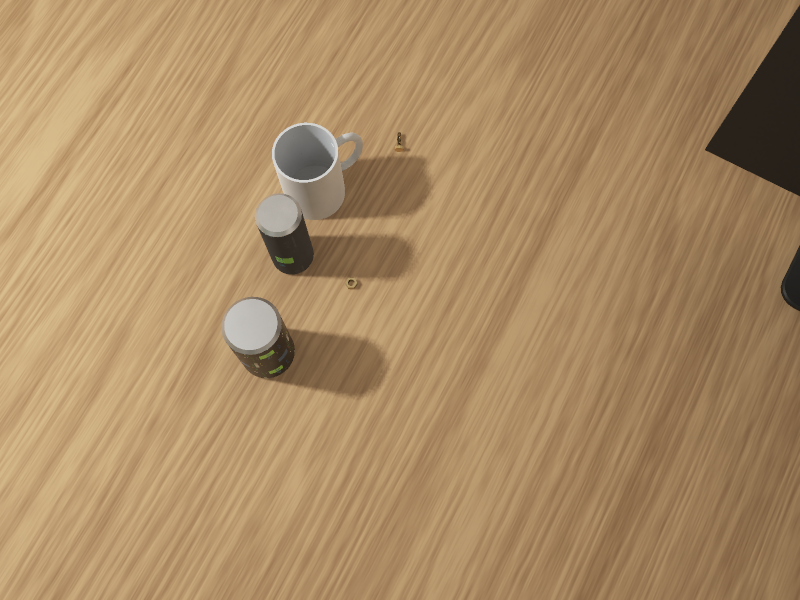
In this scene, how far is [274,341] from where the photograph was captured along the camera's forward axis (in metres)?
0.973

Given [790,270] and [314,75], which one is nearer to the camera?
[790,270]

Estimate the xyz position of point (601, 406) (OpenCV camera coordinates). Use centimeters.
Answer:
(23.9, 12.6, 106.6)

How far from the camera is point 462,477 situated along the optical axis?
1043 mm

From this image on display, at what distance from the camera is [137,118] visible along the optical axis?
47.01 inches

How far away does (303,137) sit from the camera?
109.1 centimetres

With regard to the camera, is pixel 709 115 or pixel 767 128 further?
pixel 709 115

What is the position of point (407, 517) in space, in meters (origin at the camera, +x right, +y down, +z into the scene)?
(0.009, 0.249, 1.030)

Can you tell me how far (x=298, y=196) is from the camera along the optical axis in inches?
42.53

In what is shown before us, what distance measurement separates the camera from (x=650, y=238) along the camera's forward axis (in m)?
1.130

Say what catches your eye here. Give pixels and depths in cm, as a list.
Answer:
- mug [310,161]: 115.2 cm

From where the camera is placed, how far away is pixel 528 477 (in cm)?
104.1

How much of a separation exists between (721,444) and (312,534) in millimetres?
487

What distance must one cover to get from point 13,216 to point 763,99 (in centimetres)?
90.6

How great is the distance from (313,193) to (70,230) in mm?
329

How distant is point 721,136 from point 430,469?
505 mm

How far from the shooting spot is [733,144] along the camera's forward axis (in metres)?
1.018

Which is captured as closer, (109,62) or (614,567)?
(614,567)
